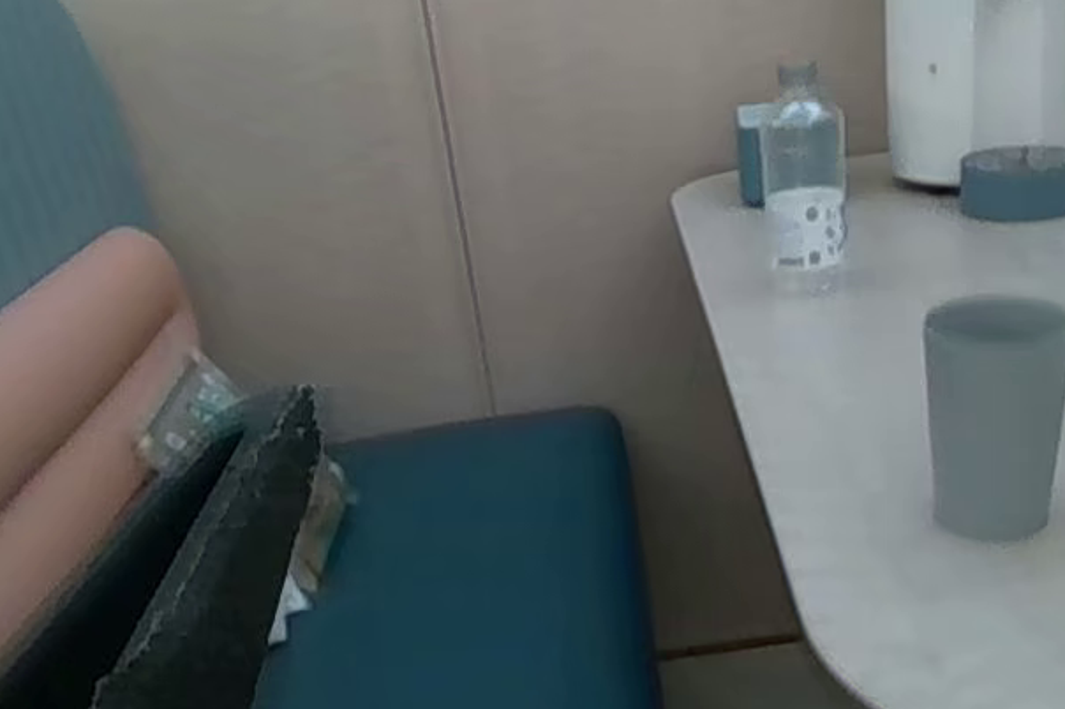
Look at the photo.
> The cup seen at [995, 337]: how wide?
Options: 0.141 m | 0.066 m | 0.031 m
0.066 m
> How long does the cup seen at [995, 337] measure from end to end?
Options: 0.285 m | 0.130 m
0.130 m
